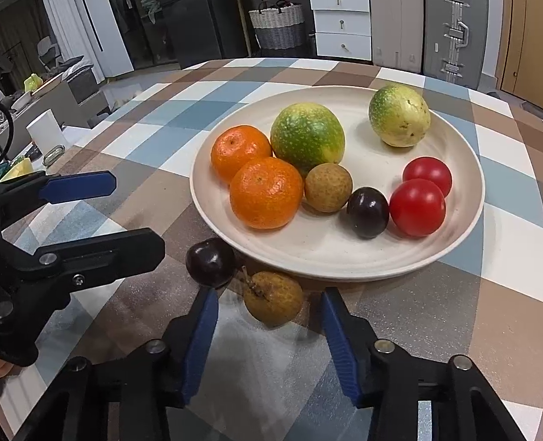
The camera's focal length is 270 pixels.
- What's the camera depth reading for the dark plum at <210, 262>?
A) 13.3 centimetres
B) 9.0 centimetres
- A)
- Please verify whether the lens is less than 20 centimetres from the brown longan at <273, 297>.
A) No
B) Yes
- B)
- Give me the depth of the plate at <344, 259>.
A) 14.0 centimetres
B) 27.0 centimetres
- A)
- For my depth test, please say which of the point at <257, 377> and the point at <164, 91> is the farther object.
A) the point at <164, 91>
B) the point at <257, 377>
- A)
